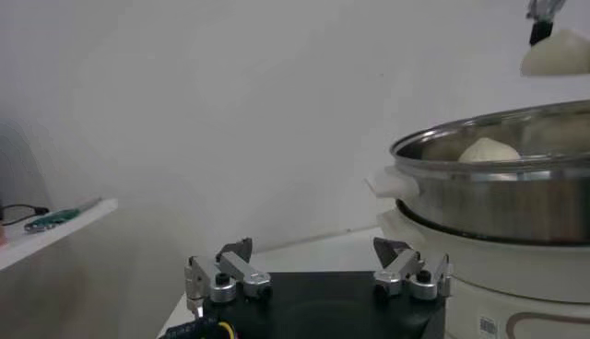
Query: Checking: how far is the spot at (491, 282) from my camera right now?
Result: ~281 mm
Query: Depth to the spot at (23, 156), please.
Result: ~675 mm
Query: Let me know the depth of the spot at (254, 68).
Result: ~624 mm
